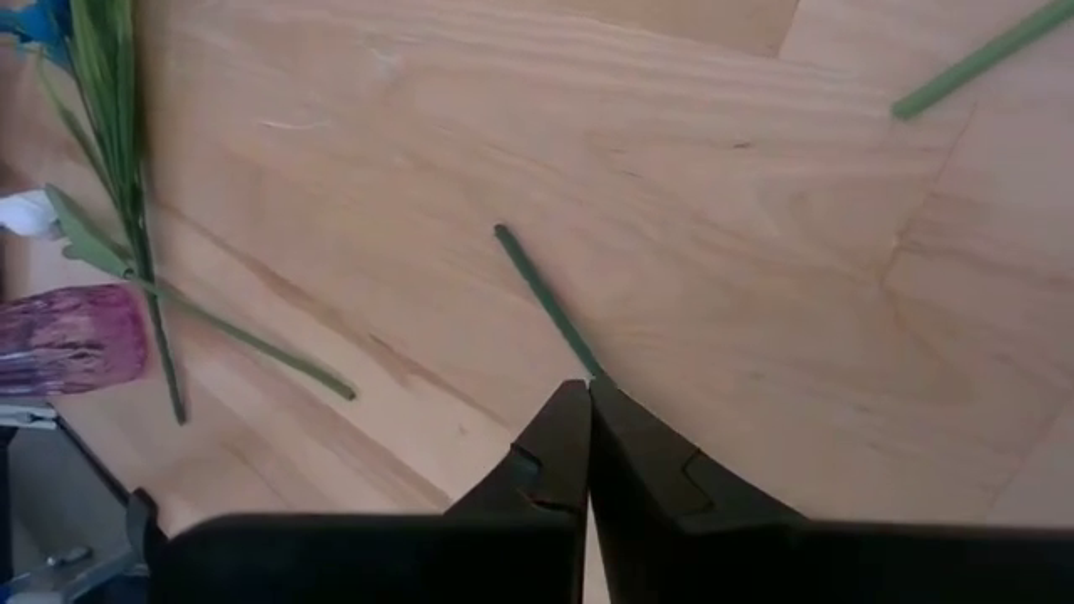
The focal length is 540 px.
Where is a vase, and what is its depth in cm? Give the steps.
Location: (72, 333)
Endpoints: (67, 289), (75, 393)
Size in the image = sqrt((75 - 67)**2 + (393 - 289)**2) = 104 px
True size ~ 6.9 cm
Depth = focal length * true size / size in the image = 540 * 6.9 / 104 = 35.8 cm
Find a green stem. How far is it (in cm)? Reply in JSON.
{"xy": [982, 64], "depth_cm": 12.2}
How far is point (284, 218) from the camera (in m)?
0.262
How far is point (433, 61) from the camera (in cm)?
20.5
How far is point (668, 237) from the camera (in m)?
0.167
